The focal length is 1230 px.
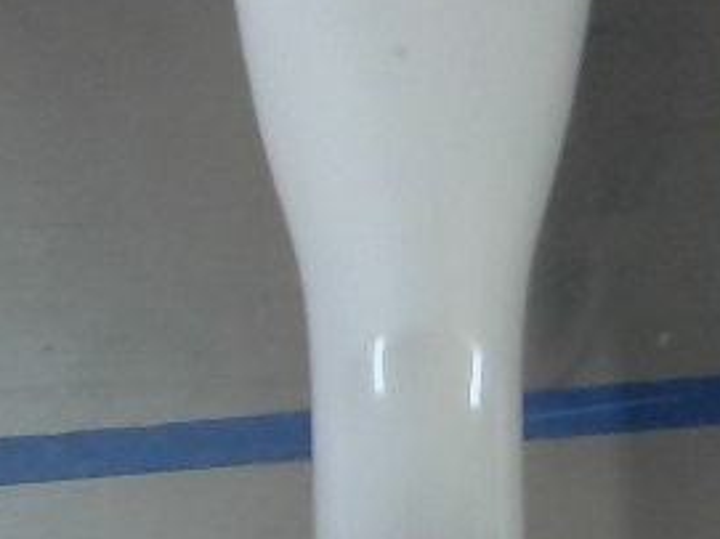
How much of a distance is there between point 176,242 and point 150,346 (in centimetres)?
2.0

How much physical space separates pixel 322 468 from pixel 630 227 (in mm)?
106

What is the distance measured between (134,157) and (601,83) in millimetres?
82

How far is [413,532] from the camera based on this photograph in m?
0.130

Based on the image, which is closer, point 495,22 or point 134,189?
point 495,22

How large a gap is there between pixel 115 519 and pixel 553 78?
14.1cm

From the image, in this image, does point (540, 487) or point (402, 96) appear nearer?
point (402, 96)

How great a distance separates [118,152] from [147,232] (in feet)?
0.049

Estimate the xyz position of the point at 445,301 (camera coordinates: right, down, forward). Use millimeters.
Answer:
(9, 3, 131)

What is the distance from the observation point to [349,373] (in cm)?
13.3

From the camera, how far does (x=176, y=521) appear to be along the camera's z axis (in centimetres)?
23.7

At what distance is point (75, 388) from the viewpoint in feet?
0.757

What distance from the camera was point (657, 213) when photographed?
223mm

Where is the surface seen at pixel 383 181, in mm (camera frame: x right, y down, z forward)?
(2, -9, 130)

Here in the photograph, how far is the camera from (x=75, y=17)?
0.707ft

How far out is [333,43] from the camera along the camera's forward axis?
0.129m

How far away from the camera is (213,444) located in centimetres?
23.3

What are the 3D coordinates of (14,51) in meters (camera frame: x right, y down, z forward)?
(-0.060, -0.038, 0.217)

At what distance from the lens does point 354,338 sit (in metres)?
0.133

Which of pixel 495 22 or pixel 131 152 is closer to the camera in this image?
pixel 495 22
